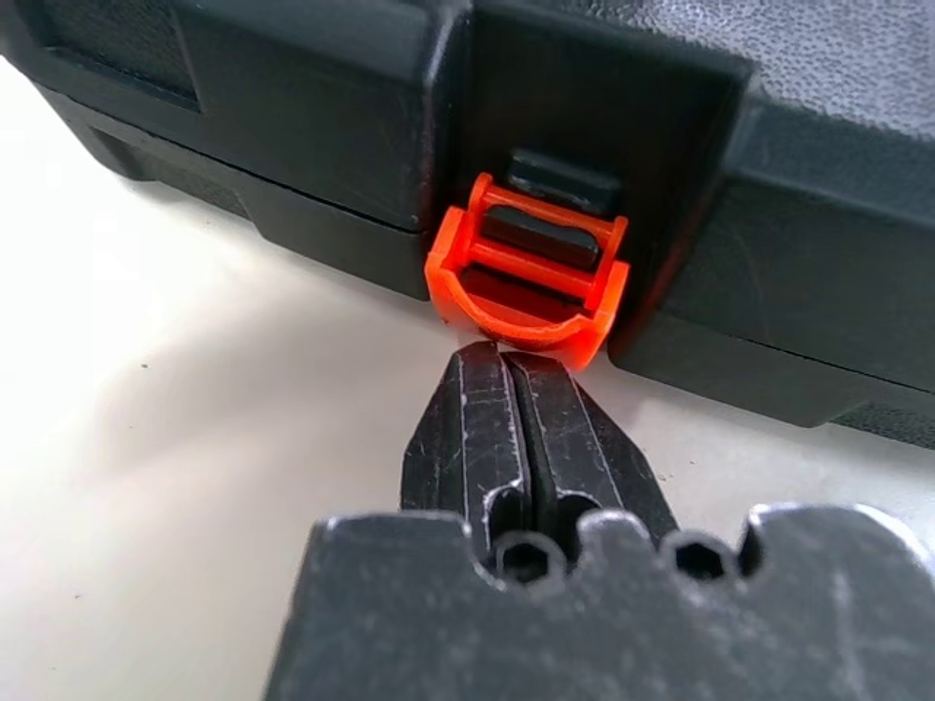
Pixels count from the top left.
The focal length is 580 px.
Moving the black tool case at <761, 132> which way, left or right, would make it less off-centre in the picture?
Left
If the gripper is at the image centre, which way, right or left, must it move in the image to reach the black tool case at <761, 132>?
Right
